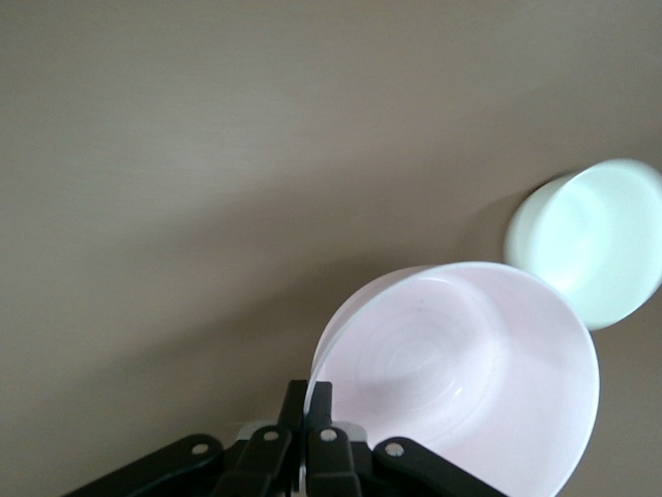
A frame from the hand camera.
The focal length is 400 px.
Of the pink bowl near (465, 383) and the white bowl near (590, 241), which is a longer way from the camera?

the white bowl

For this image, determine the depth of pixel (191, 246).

roughly 27.6 centimetres

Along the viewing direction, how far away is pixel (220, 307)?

roughly 28.8 centimetres

